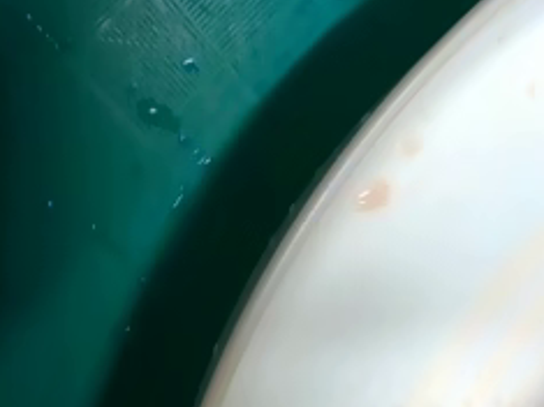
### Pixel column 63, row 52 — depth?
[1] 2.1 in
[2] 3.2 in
2

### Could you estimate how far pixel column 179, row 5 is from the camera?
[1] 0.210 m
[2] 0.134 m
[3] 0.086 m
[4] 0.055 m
3

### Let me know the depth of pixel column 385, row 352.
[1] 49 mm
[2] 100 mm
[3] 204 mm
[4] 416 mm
2

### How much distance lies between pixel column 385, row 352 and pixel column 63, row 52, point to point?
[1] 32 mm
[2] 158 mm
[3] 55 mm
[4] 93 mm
3

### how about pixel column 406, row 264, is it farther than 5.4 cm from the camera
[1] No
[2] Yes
2

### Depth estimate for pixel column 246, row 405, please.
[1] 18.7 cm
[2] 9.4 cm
2

